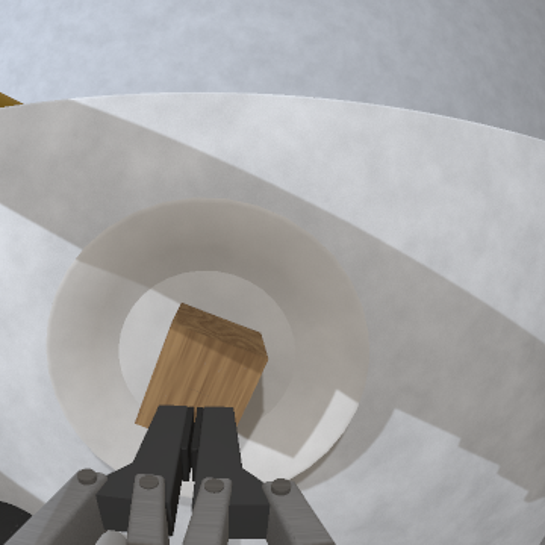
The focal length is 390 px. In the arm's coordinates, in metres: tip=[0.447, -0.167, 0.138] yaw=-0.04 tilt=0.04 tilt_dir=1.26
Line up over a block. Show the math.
Block: at (205, 365)
Where the gripper would land: (206, 344)
Offset right in the picture ≈ -0.002 m
Offset up in the picture ≈ -0.011 m
Picture right, in the arm's axes = (cos(yaw), sin(yaw)) = (cos(-0.04), sin(-0.04)) = (0.999, -0.040)
Picture up, in the arm's axes = (-sin(yaw), cos(yaw)) = (0.040, 0.999)
Move = offset right × picture right + offset up × picture up = -0.002 × (0.999, -0.040) + (-0.011) × (0.040, 0.999) = (-0.002, -0.011) m
Target = tip + move = (0.447, -0.167) + (-0.002, -0.011) = (0.445, -0.178) m
Distance to move = √((-0.002)² + (-0.011)²) = 0.011 m
Lined up before the move (within 0.02 m)? 0.011 < 0.02, so yes
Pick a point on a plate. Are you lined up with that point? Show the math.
Plate: at (224, 282)
Where the gripper would land: (206, 344)
Offset right in the picture ≈ 0.008 m
Offset up in the picture ≈ 0.024 m
Picture right, in the arm's axes = (cos(yaw), sin(yaw)) = (cos(-0.04), sin(-0.04)) = (0.999, -0.040)
Picture up, in the arm's axes = (-sin(yaw), cos(yaw)) = (0.040, 0.999)
Move = offset right × picture right + offset up × picture up = 0.008 × (0.999, -0.040) + 0.024 × (0.040, 0.999) = (0.009, 0.024) m
Target = tip + move = (0.447, -0.167) + (0.009, 0.024) = (0.456, -0.143) m
Distance to move = √(0.009² + 0.024²) = 0.026 m
Lined up (within 0.02 m)? 0.026 ≥ 0.02, so no
